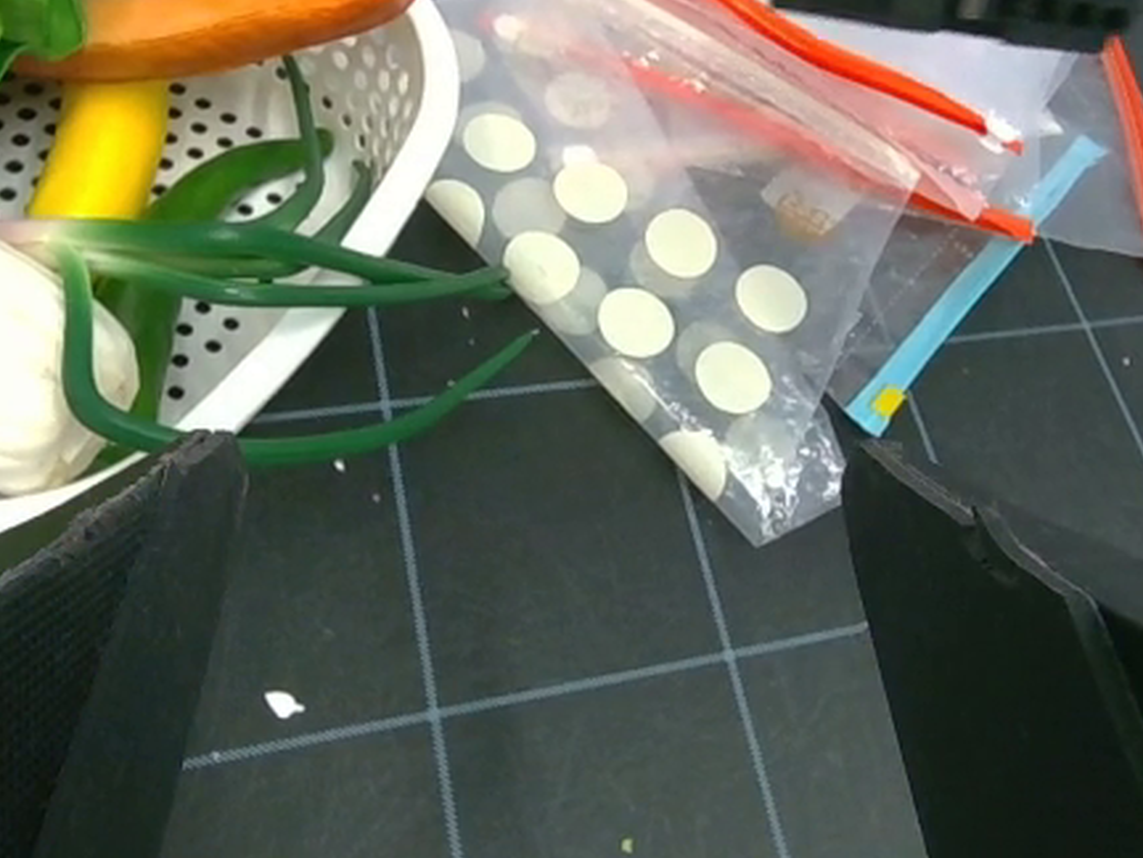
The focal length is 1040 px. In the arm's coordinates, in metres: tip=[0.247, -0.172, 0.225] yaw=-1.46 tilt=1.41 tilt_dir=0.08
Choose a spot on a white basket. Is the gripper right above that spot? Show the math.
White basket: at (384, 86)
Spot straight below the gripper: (397, 728)
Error right in the image: about -0.026 m
Error up in the image: about 0.206 m
Image right, in the arm's axes = (cos(yaw), sin(yaw)) = (cos(-1.46), sin(-1.46)) = (0.111, -0.994)
Image up, in the arm's axes = (-sin(yaw), cos(yaw)) = (0.994, 0.111)
Move = error right * image right + error up * image up = -0.026 * (0.111, -0.994) + 0.206 * (0.994, 0.111) = (0.202, 0.049) m
Target = tip + move = (0.247, -0.172) + (0.202, 0.049) = (0.449, -0.123) m
Distance to move = sqrt(0.202^2 + 0.049^2) = 0.208 m
Lined up (within 0.02 m)? 0.208 >= 0.02, so no
